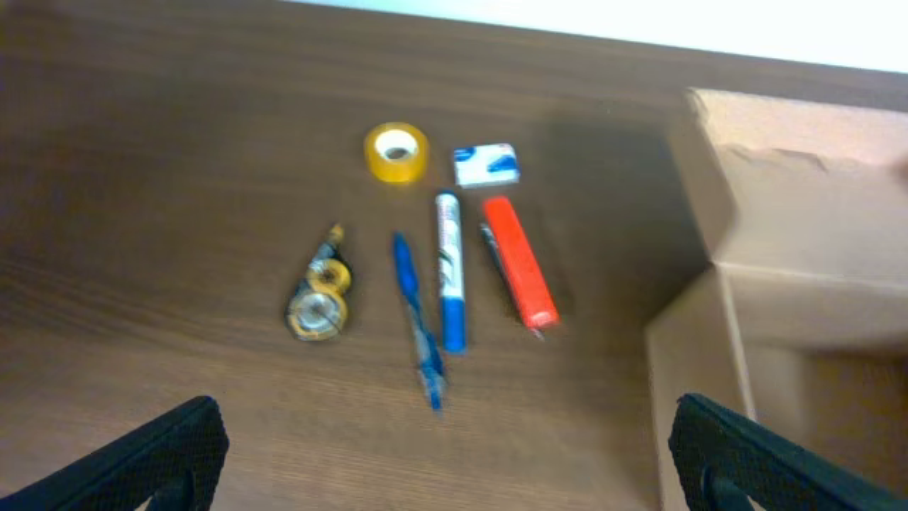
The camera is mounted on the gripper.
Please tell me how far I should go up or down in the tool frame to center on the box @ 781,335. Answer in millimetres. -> The TCP, moving up or down in the gripper's own frame to center on the box @ 781,335, needs to go 123 mm down.
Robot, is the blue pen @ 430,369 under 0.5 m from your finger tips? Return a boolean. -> true
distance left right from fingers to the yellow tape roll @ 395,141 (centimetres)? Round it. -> 5 cm left.
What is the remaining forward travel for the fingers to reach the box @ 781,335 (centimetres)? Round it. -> Still 20 cm.
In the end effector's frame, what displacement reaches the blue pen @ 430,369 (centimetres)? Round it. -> The gripper should go 2 cm left, 14 cm down and 18 cm forward.
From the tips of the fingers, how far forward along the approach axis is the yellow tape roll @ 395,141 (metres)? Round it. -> 0.34 m ahead.
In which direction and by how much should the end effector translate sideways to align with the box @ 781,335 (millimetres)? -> Around 235 mm right.
